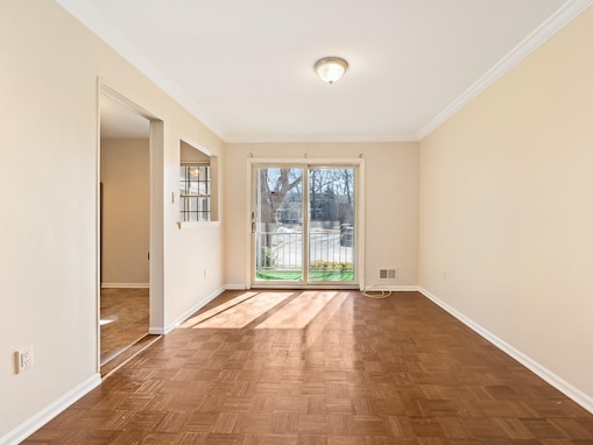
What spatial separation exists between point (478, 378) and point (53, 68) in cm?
332

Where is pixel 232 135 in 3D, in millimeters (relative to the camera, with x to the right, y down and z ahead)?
(-966, -1329, 5045)

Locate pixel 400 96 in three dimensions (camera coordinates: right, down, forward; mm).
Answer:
(1106, -1340, 3383)

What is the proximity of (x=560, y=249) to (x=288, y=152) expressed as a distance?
3.85 metres

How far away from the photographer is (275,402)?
201cm

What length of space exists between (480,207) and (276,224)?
3057mm

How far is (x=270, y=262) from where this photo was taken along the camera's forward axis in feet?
17.5

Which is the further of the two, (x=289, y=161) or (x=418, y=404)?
(x=289, y=161)

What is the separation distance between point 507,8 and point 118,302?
16.7 feet

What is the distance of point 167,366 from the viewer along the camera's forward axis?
100 inches

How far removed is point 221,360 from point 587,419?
93.8 inches

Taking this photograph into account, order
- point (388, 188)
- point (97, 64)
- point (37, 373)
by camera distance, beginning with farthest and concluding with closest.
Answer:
point (388, 188)
point (97, 64)
point (37, 373)

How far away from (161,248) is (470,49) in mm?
3143

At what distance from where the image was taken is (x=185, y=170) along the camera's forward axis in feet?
16.5

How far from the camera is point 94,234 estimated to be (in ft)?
7.52

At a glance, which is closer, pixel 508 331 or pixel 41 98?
pixel 41 98

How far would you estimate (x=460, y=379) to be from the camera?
222cm

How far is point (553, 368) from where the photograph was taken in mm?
2077

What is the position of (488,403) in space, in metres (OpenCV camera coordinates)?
(1.17, 1.10, 1.92)

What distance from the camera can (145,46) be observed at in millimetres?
2501

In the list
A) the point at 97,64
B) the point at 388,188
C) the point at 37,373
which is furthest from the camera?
the point at 388,188

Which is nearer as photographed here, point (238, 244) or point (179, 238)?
point (179, 238)

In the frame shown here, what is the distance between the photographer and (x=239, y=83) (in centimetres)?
312
